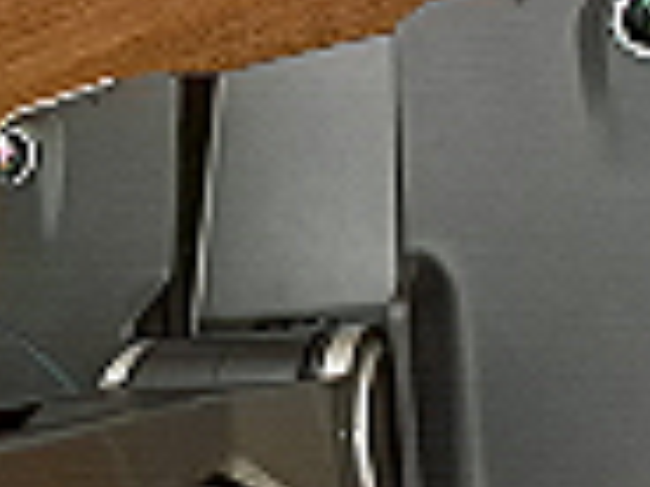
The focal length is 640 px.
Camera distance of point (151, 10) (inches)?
Its depth is about 31.5 inches.
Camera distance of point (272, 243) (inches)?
Its depth is about 20.1 inches.
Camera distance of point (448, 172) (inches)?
Its depth is about 16.9 inches.
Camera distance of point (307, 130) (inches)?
Its depth is about 20.8 inches.
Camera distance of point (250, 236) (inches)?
Its depth is about 20.5 inches.
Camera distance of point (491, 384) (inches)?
Its depth is about 15.0 inches.
